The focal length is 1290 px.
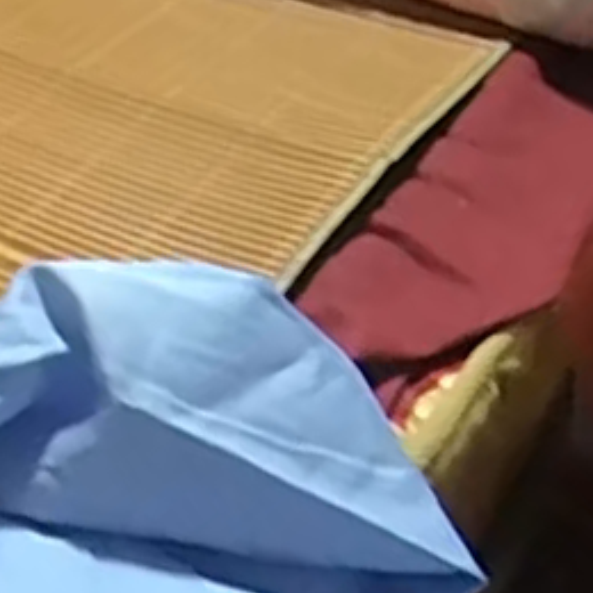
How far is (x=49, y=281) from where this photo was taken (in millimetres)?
525

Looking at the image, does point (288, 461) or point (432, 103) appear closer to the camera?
point (288, 461)

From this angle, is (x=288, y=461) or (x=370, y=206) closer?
(x=288, y=461)

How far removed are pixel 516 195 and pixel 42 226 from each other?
261mm

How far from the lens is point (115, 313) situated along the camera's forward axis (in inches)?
20.06

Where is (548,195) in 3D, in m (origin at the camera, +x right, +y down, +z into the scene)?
(0.142, -0.057, 0.724)

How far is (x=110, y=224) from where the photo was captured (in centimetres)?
69.8

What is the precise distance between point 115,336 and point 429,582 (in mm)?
161

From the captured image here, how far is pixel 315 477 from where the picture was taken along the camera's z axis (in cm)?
52.1

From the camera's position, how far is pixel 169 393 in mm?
507

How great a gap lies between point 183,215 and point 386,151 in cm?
11.5

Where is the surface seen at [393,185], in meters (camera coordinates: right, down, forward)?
(0.053, -0.060, 0.704)

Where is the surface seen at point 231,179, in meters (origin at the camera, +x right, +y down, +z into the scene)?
(-0.036, -0.065, 0.714)

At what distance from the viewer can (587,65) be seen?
0.81 m

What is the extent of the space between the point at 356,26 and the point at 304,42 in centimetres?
3.8

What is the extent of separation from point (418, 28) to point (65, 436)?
0.42 meters

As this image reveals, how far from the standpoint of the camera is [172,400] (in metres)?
0.51

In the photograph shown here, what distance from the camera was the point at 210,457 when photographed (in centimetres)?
50.8

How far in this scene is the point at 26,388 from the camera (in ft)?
1.66

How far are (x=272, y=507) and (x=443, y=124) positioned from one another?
306mm
